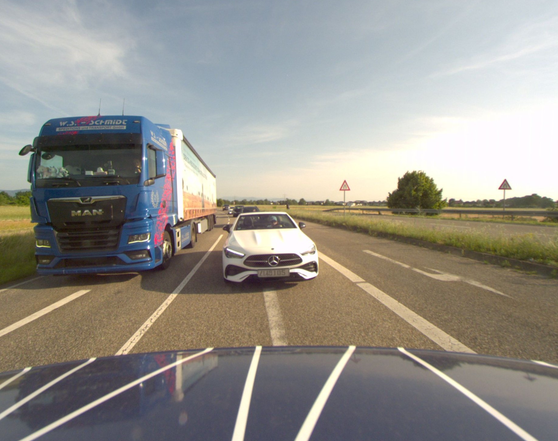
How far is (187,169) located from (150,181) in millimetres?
3702

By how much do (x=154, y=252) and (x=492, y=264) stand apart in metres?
7.85

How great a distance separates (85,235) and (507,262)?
931cm

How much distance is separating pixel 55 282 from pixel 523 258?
10999mm

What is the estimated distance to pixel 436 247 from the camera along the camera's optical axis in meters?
9.19

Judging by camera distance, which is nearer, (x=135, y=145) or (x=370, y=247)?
(x=135, y=145)

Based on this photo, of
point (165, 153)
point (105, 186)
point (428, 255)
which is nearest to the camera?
point (105, 186)

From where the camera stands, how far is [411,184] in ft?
109

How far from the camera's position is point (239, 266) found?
505 centimetres

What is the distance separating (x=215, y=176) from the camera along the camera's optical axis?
20.7m

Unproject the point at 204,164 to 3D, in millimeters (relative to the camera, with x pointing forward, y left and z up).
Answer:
(14340, 4028, 3002)

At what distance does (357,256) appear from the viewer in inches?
347

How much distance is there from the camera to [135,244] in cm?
559

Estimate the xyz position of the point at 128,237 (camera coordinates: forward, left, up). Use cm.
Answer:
(538, 305, -34)

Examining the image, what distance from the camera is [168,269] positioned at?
7102mm

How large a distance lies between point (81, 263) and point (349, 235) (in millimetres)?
11552

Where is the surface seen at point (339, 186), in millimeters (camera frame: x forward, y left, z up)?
(18831, -3979, 2286)

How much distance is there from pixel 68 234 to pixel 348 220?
14475 mm

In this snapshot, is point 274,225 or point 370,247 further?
point 370,247

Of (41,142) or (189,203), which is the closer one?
(41,142)

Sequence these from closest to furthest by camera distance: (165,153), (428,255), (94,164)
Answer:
(94,164), (165,153), (428,255)

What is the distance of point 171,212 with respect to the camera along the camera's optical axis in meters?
7.57

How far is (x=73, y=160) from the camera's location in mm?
6697
